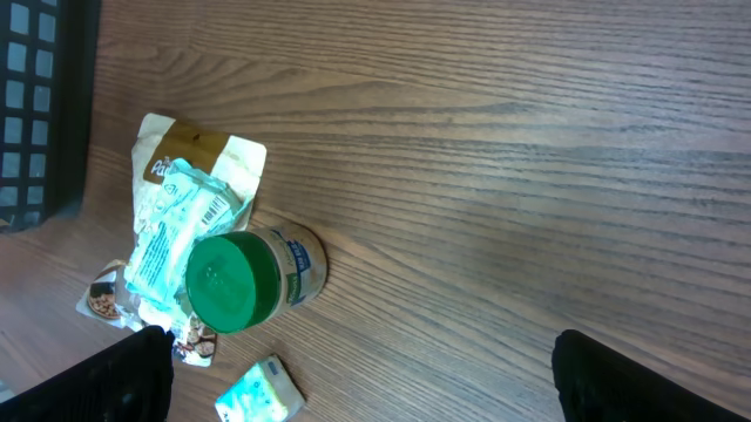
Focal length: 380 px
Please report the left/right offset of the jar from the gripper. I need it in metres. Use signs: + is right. -0.074
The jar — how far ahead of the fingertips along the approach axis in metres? 0.131
